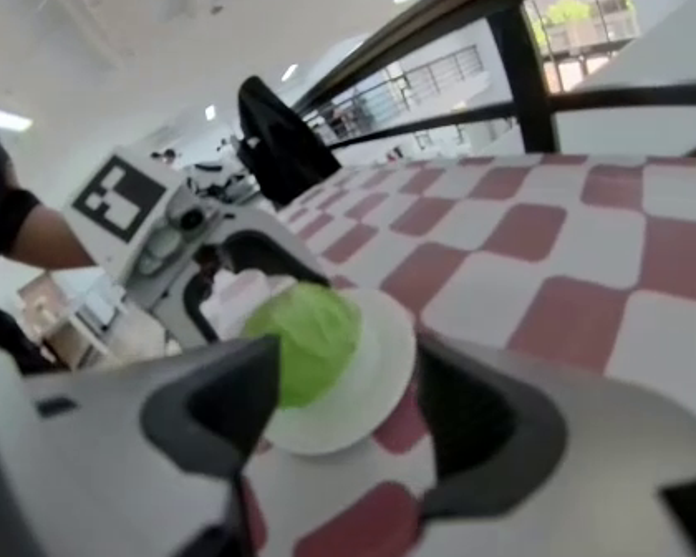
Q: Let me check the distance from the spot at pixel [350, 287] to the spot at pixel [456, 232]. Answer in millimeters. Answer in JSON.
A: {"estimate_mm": 134}
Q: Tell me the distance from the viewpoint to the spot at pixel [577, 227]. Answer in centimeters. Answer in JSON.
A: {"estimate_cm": 17.7}
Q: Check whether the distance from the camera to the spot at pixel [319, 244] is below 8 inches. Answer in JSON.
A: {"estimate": false}
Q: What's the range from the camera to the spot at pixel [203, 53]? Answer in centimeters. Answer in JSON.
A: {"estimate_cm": 246.6}
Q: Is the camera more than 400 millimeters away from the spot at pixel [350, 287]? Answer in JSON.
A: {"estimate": false}
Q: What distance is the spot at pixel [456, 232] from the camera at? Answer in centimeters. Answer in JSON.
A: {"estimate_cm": 26.1}
